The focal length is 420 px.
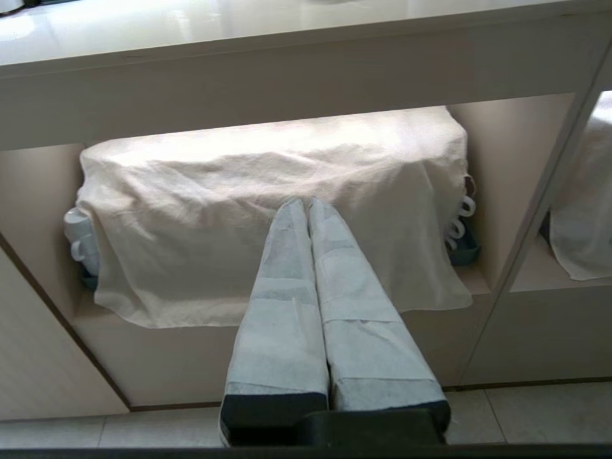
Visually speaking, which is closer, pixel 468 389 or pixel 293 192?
pixel 293 192

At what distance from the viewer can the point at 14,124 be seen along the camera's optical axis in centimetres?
48.1

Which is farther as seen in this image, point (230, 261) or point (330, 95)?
point (230, 261)

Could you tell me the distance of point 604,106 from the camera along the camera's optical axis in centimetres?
76.3

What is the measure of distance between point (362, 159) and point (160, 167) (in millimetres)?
379

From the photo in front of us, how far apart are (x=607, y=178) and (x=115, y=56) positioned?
0.814m

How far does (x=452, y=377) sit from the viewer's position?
1017 millimetres

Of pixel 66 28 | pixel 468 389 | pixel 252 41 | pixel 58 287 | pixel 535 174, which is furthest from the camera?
pixel 468 389

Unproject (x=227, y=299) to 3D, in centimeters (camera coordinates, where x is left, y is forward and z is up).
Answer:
(15.3, 79.4, -13.5)

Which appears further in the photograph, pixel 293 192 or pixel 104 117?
pixel 293 192

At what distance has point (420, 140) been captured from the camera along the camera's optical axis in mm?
782

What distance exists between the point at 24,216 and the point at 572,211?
990mm

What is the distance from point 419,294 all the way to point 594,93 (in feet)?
1.331

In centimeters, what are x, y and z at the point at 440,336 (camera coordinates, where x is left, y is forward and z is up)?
(-27.7, 88.5, -22.3)

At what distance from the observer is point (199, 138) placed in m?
0.811

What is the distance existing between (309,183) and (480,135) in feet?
1.045

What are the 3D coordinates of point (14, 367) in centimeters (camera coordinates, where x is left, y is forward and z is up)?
(62.3, 83.0, -29.5)

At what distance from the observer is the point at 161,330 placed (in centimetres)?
79.8

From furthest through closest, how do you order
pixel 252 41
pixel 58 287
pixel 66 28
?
pixel 58 287 → pixel 66 28 → pixel 252 41

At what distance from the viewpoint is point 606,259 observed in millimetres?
814

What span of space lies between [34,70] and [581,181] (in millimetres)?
898

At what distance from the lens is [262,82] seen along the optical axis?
1.561 feet

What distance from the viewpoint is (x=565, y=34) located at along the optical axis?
47.4 cm
